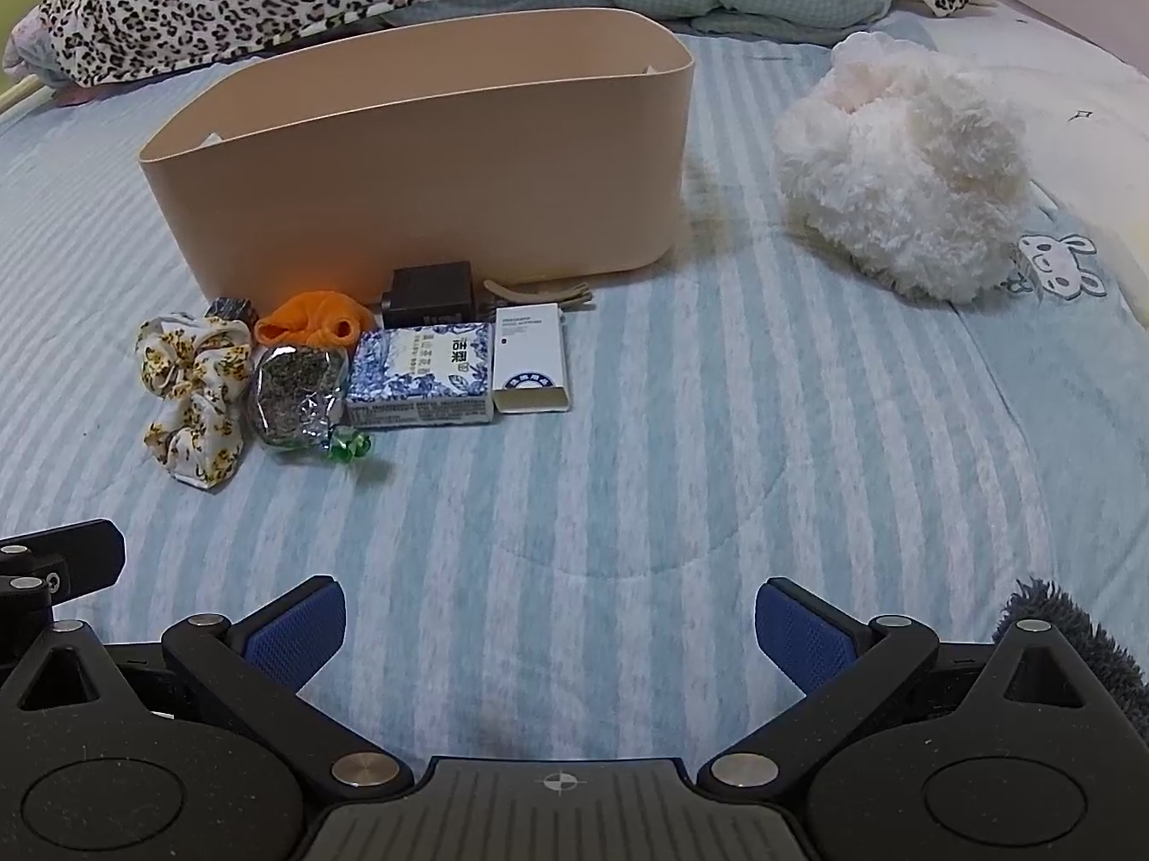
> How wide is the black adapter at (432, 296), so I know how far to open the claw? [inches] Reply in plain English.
A gripper closing on the black adapter at (432, 296) needs an opening of about 1.7 inches.
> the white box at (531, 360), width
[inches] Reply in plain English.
The width of the white box at (531, 360) is 1.3 inches.
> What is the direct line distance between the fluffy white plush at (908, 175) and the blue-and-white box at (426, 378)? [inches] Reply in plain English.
Measured point to point, the fluffy white plush at (908, 175) and the blue-and-white box at (426, 378) are 10.7 inches apart.
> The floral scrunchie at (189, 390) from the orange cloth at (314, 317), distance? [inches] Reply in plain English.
The distance of the floral scrunchie at (189, 390) from the orange cloth at (314, 317) is about 2.9 inches.
